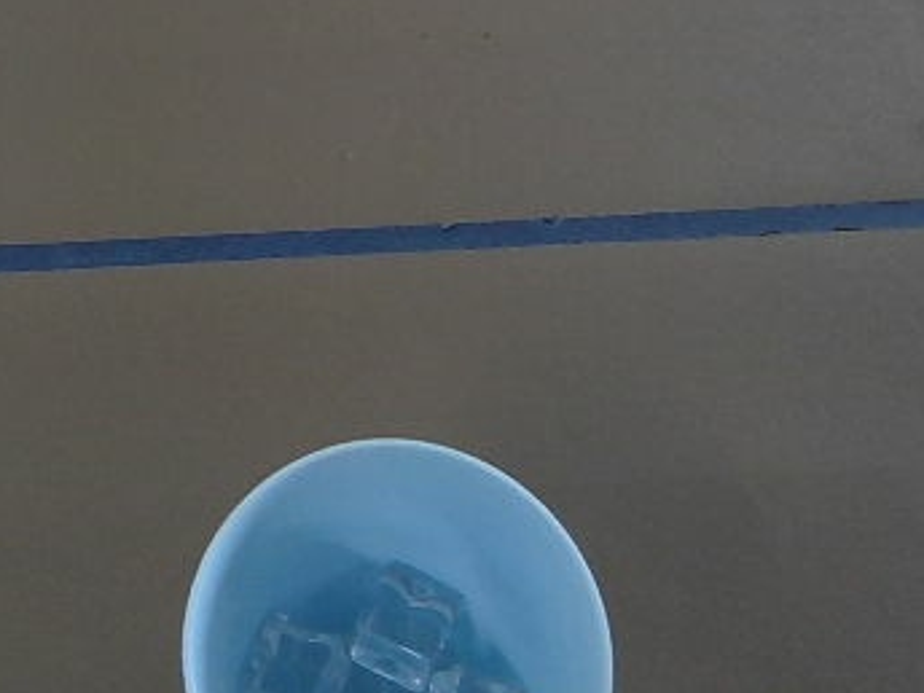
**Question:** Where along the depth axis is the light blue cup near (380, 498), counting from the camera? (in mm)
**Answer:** ~261 mm.

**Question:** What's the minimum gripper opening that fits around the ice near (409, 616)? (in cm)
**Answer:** ~2.0 cm.

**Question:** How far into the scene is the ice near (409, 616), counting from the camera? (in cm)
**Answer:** ~28.1 cm.

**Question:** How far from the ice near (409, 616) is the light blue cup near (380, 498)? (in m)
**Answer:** ~0.038 m.

